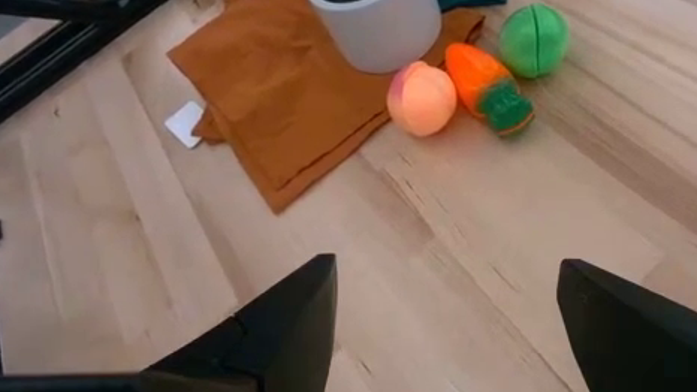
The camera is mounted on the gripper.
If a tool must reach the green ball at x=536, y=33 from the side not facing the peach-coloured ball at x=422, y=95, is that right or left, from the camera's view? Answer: right
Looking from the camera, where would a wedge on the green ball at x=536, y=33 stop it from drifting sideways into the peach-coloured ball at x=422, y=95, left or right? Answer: left
